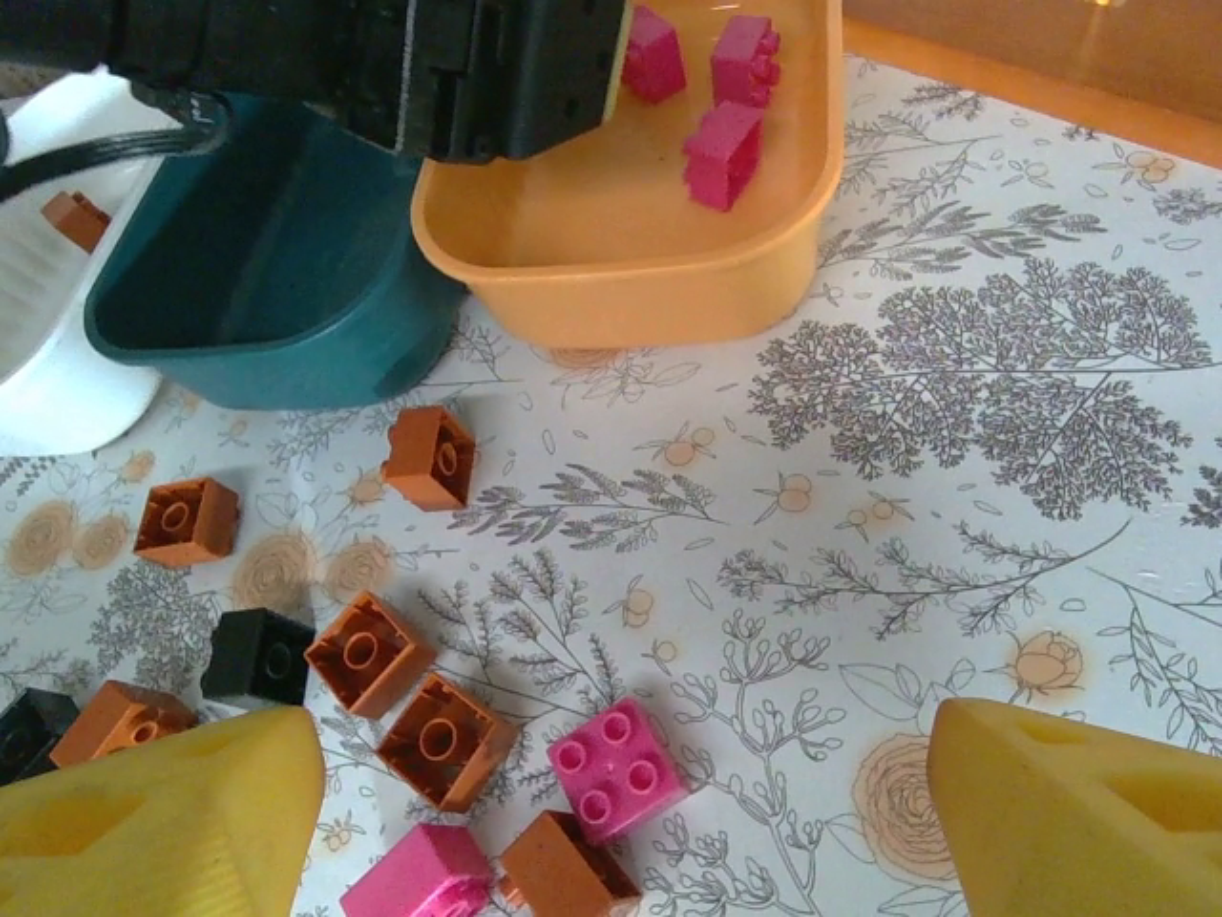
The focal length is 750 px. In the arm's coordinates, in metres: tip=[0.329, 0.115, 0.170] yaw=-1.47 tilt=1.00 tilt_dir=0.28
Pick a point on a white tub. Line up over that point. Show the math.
White tub: pixel (42, 354)
Spot straight below the gripper: (766, 832)
Error right in the image: about -0.277 m
Error up in the image: about 0.189 m
Image right, in the arm's axes = (cos(yaw), sin(yaw)) = (cos(-1.47), sin(-1.47)) = (0.101, -0.995)
Image up, in the arm's axes = (-sin(yaw), cos(yaw)) = (0.995, 0.101)
Move = error right * image right + error up * image up = -0.277 * (0.101, -0.995) + 0.189 * (0.995, 0.101) = (0.160, 0.295) m
Goal = tip + move = (0.329, 0.115) + (0.160, 0.295) = (0.489, 0.410) m
Distance to move = sqrt(0.160^2 + 0.295^2) = 0.336 m
Lined up before moving (within 0.02 m)? 0.336 >= 0.02, so no
